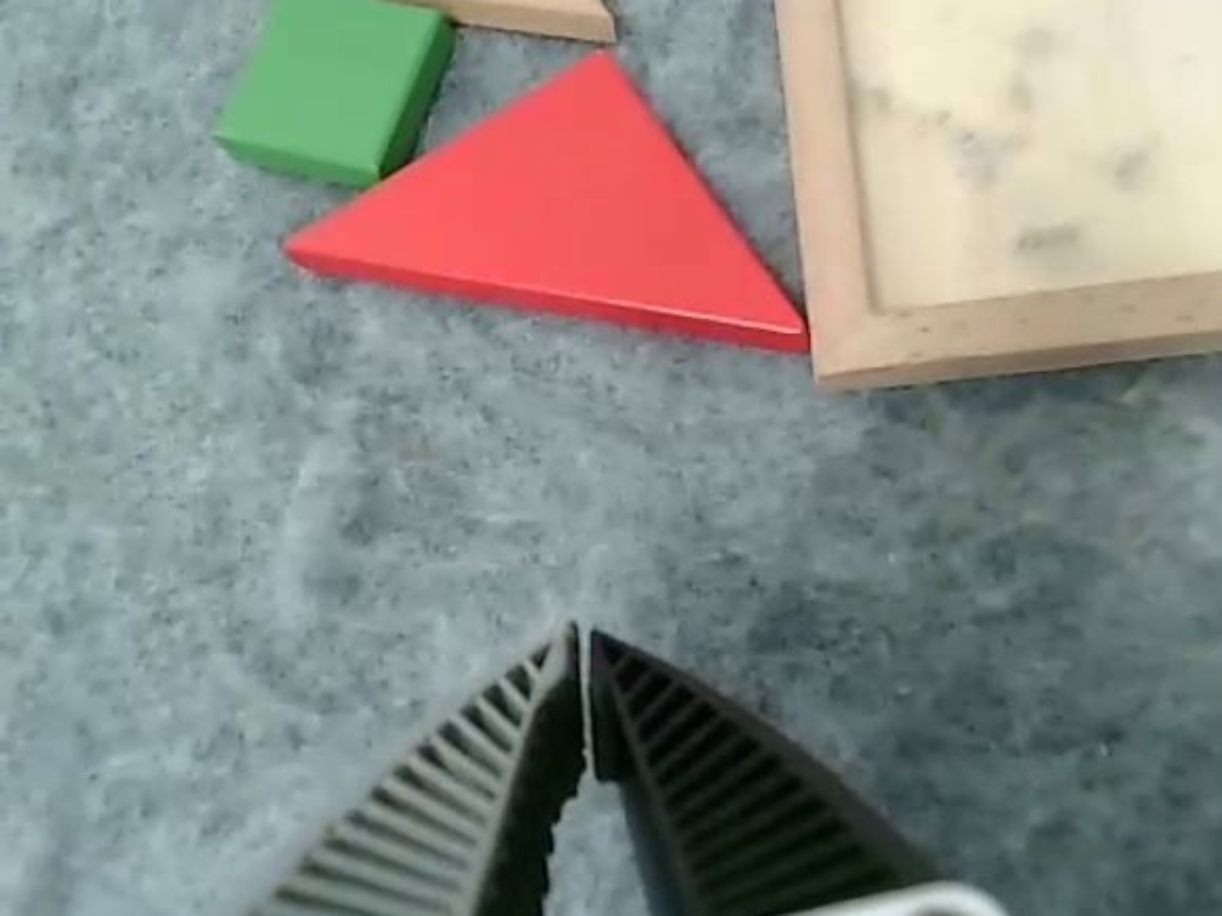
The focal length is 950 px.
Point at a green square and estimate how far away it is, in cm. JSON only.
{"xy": [330, 102], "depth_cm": 16.8}
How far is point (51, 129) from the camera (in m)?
0.183
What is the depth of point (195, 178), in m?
0.176
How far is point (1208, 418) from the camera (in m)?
0.143
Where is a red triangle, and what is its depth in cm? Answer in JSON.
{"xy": [564, 205], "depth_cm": 16.2}
